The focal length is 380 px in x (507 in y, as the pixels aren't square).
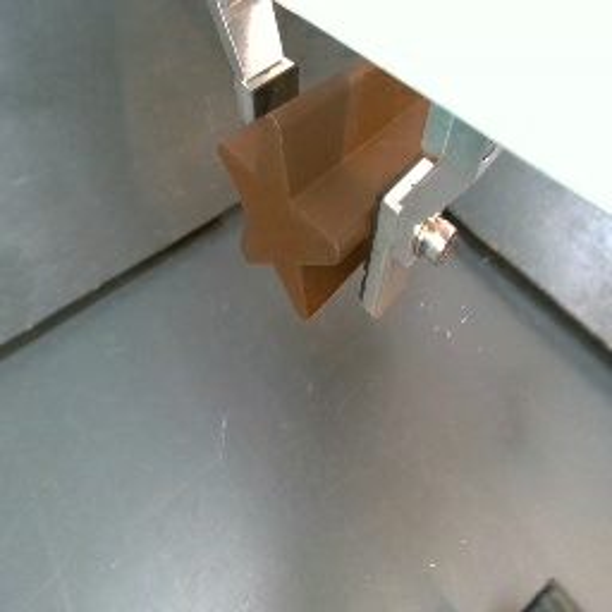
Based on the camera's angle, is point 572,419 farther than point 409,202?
Yes

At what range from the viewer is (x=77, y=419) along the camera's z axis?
0.174m

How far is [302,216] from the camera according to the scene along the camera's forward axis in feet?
0.374

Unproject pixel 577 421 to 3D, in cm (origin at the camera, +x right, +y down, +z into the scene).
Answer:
(14.0, 4.3, 18.6)

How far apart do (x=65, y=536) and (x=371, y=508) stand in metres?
0.127

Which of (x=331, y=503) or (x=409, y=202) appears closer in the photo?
(x=409, y=202)

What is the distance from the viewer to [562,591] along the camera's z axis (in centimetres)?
11.8

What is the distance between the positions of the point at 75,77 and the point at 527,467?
0.265 m

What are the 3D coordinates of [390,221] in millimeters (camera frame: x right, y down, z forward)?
(26, -19, 107)

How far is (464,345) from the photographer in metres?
0.205

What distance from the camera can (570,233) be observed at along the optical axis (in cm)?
20.8

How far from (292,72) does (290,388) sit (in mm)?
108

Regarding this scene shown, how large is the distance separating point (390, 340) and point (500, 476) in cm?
7.1

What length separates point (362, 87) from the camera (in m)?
0.123

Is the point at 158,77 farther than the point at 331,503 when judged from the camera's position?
Yes

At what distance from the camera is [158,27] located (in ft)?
0.680

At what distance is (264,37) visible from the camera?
0.451 ft

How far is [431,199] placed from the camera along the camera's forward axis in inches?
4.11

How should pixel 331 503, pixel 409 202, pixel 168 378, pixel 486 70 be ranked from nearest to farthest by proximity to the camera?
pixel 486 70 → pixel 409 202 → pixel 331 503 → pixel 168 378

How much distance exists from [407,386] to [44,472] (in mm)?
171

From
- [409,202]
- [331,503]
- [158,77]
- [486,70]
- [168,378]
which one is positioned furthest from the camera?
[158,77]

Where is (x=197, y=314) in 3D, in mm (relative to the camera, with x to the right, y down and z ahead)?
(-56, 2, 206)

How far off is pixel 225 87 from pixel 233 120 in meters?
0.015
